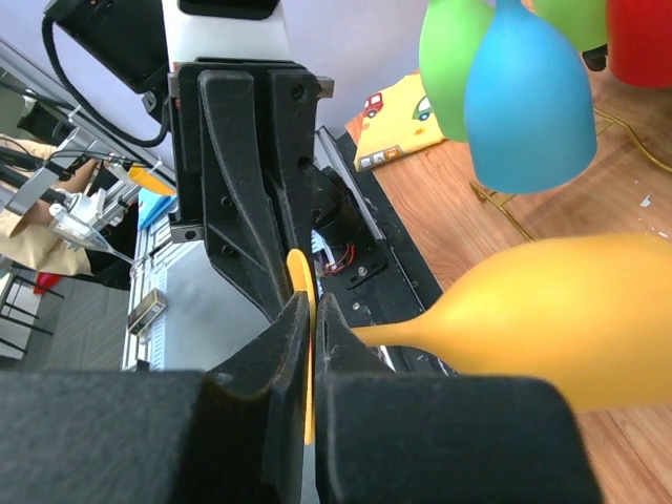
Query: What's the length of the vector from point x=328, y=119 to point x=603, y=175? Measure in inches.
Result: 20.9 inches
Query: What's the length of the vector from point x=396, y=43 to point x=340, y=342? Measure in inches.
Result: 30.9 inches
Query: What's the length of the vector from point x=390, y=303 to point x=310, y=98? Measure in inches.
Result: 15.1 inches
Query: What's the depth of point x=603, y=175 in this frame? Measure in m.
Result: 0.455 meters
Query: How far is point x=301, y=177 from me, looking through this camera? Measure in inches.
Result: 7.5 inches
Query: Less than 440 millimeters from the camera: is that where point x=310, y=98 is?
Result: yes
